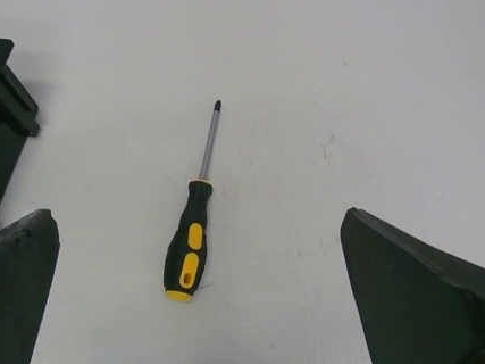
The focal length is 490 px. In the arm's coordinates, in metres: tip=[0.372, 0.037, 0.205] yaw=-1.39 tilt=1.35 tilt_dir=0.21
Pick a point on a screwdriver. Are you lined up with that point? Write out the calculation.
Screwdriver: at (185, 257)
Spot straight below the gripper: (234, 320)
Error right in the picture ≈ -0.029 m
Error up in the picture ≈ 0.036 m
Picture right, in the arm's axes = (cos(yaw), sin(yaw)) = (cos(-1.39), sin(-1.39)) = (0.180, -0.984)
Picture up, in the arm's axes = (-sin(yaw), cos(yaw)) = (0.984, 0.180)
Move = error right · picture right + error up · picture up = -0.029 · (0.180, -0.984) + 0.036 · (0.984, 0.180) = (0.030, 0.035) m
New position = tip + move = (0.372, 0.037) + (0.030, 0.035) = (0.402, 0.072) m
Distance to move = √(0.030² + 0.035²) = 0.046 m
Lined up (within 0.02 m)? 0.046 ≥ 0.02, so no
